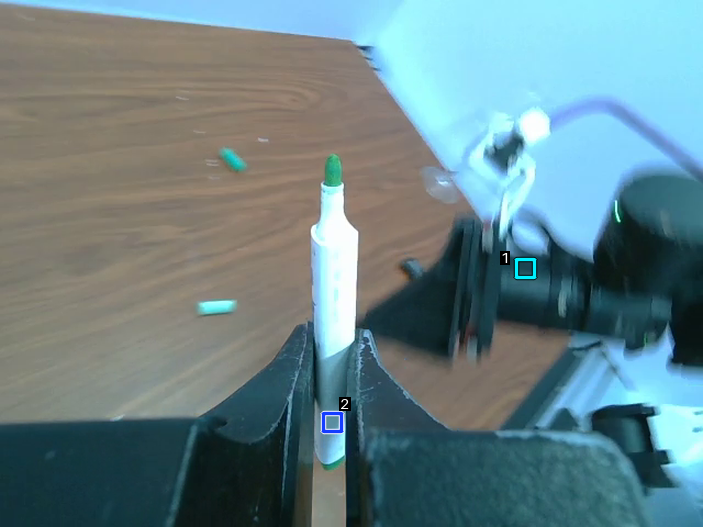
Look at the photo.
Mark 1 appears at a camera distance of 11.2 inches.
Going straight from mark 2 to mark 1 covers 7.8 inches.
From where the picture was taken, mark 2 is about 5.3 inches away.
